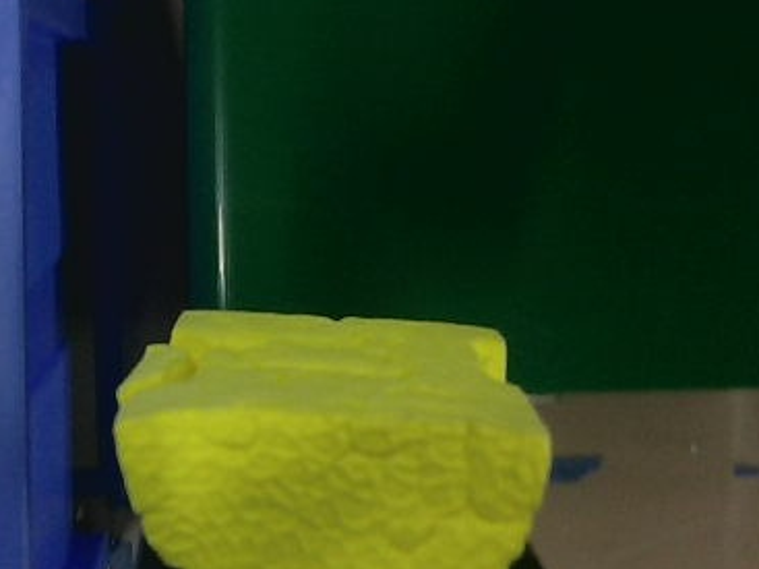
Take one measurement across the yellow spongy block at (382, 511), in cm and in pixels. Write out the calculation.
Physical size: about 5.4 cm
Endpoints: (139, 511), (534, 511)
Size in pixels = 534 - 139 = 395 px
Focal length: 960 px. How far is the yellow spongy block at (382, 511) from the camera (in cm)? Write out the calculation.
Distance from the camera = focal length * physical size / size in pixels = 960 * 5.4 / 395 = 13.1 cm
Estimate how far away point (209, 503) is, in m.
0.13
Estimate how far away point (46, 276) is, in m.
0.27
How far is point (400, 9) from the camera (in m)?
0.28
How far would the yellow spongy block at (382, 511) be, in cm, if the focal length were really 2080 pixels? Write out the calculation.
Distance from the camera = focal length * physical size / size in pixels = 2080 * 5.4 / 395 = 28.4 cm
